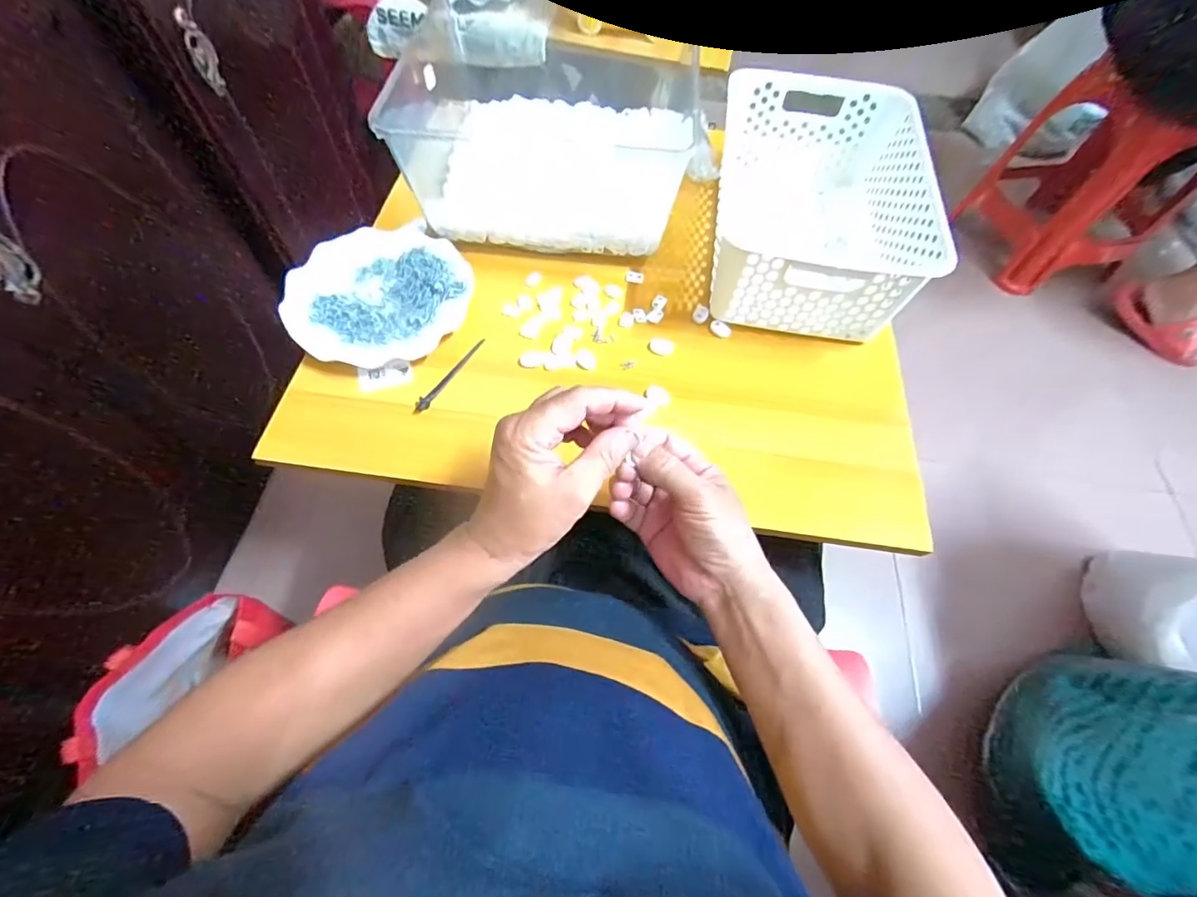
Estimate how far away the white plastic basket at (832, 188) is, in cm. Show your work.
Opposite edges: (832, 77), (832, 339)
Real span across the view ≈ 29.5 cm
Apparent span = 339 - 77 = 262 px
Focal length ≈ 510 px
Distance = focal length * real span / apparent span = 510 * 29.5 / 262 = 57.4 cm
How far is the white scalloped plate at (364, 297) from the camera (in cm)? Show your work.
Opposite edges: (282, 297), (471, 297)
Real span across the view ≈ 19.9 cm
Apparent span = 471 - 282 = 189 px
Distance = focal length * real span / apparent span = 510 * 19.9 / 189 = 53.7 cm
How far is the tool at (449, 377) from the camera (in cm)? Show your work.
Opposite edges: (485, 341), (414, 412)
Real span across the view ≈ 9.9 cm
Apparent span = sqrt((485 - 414)^2 + (412 - 341)^2) = 100 px
Distance = focal length * real span / apparent span = 510 * 9.9 / 100 = 50.5 cm
